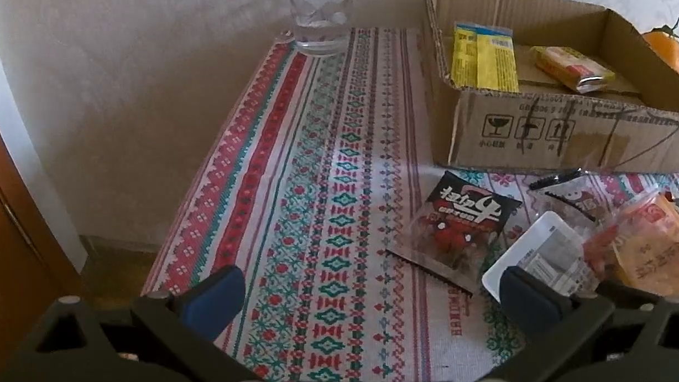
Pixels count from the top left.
<question>If the right half of the photo were blacked out, could you still see the black-red packet at pixel (452,231)?</question>
<answer>no</answer>
<question>Would the cardboard box at pixel (652,124) be cut away before the middle if you cropped the photo bit by bit from its left side?</question>
<answer>no</answer>
